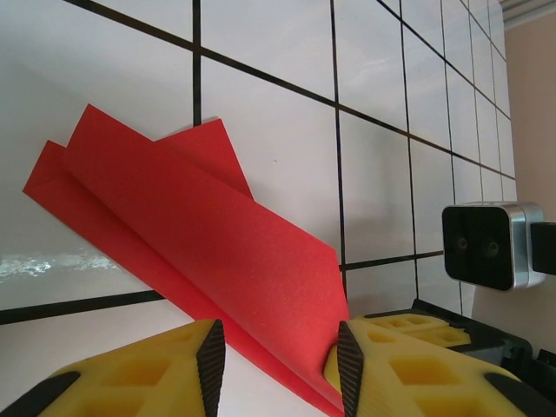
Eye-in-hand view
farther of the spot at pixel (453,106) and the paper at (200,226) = spot at pixel (453,106)
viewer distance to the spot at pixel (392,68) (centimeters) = 27.2
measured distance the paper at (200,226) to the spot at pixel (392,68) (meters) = 0.226
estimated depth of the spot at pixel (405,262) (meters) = 0.264
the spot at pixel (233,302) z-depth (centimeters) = 12.6
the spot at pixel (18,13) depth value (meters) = 0.102
